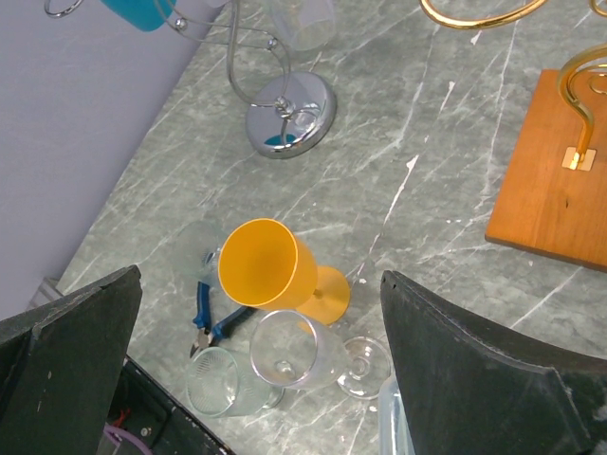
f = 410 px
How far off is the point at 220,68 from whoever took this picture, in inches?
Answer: about 29.6 inches
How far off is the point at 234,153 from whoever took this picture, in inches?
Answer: about 26.1 inches
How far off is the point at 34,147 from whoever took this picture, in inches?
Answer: about 25.3 inches
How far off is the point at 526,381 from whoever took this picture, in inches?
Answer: about 2.5 inches
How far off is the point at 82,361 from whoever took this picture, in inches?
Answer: about 4.0 inches
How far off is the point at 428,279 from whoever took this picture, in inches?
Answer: about 18.8 inches
